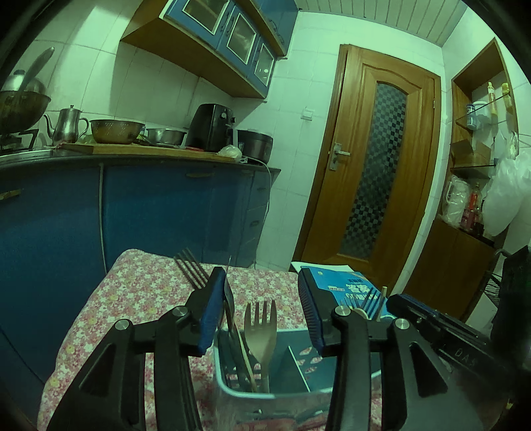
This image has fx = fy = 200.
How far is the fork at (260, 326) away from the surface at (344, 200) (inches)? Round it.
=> 50 inches.
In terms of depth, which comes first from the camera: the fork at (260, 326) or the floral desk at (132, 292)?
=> The fork.
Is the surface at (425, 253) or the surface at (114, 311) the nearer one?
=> The surface at (114, 311).
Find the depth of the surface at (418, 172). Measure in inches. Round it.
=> 44 inches.
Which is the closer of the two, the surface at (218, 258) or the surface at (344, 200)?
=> The surface at (218, 258).
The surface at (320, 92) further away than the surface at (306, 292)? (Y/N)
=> Y.
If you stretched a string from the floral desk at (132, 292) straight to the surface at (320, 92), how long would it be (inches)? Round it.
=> 62 inches.
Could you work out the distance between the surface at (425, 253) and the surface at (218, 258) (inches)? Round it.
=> 52 inches.
